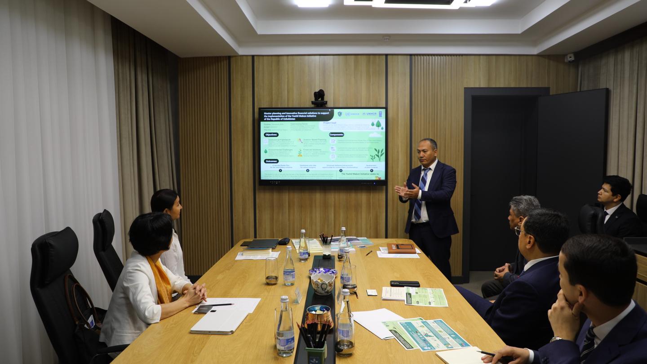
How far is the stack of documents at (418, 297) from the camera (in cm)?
223.0
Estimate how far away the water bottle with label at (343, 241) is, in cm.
311.1
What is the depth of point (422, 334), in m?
1.76
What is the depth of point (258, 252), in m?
3.27
